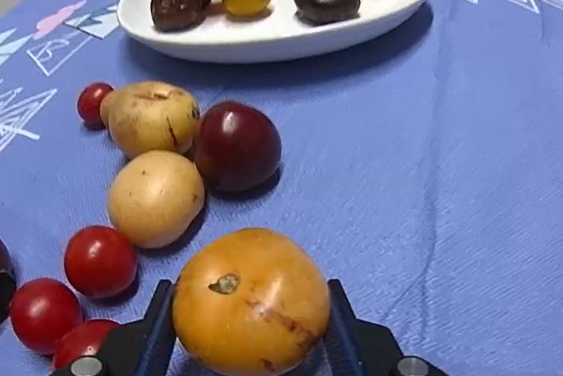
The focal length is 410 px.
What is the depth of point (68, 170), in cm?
22.5
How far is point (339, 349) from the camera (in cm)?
9.4
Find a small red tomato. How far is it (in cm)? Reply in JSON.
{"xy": [43, 309], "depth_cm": 13.5}
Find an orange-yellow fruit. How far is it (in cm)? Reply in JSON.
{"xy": [252, 299], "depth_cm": 9.9}
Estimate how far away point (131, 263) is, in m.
0.157
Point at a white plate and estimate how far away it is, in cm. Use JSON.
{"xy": [281, 35], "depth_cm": 20.8}
